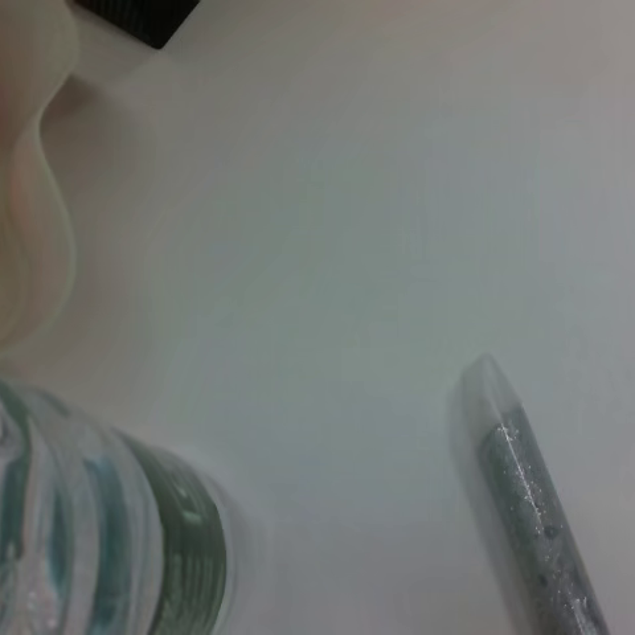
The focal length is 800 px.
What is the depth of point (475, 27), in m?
0.253
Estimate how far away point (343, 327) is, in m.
0.229
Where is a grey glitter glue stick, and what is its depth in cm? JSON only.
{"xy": [533, 523], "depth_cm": 20.6}
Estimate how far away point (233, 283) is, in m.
0.238
